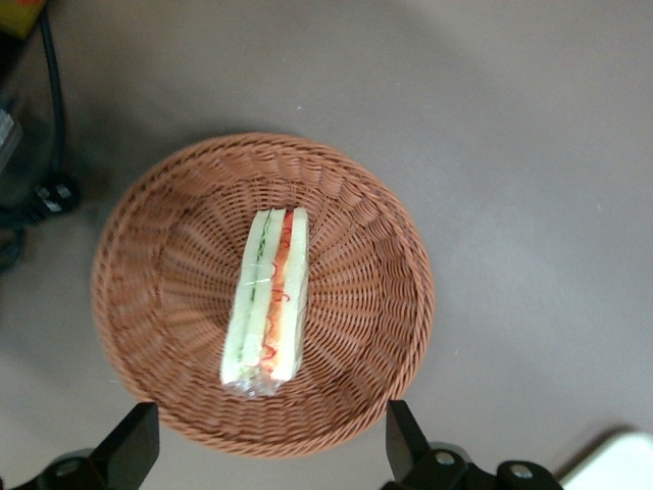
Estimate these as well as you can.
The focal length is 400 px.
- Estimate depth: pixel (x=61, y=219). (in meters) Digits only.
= 0.38
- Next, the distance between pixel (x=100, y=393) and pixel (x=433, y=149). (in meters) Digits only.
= 0.42
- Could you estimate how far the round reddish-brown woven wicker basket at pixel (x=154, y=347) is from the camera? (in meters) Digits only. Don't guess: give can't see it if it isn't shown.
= 0.37
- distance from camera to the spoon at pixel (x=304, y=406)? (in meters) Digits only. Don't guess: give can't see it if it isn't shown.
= can't see it
